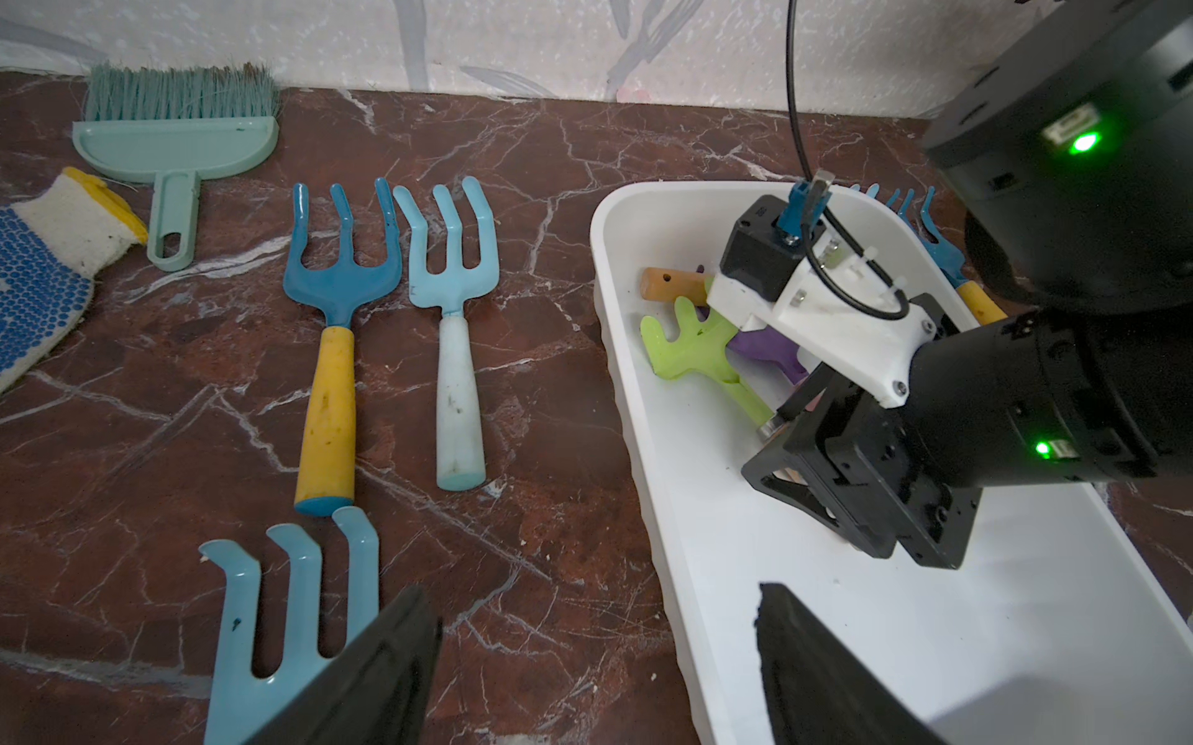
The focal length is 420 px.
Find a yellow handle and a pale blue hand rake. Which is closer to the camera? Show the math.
Yellow handle: at (329, 436), depth: about 21.5 cm
Pale blue hand rake: at (445, 288), depth: about 28.7 cm
Depths: 21.5 < 28.7
Answer: yellow handle
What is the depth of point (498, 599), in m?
0.21
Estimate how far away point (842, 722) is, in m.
0.06
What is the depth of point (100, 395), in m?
0.23
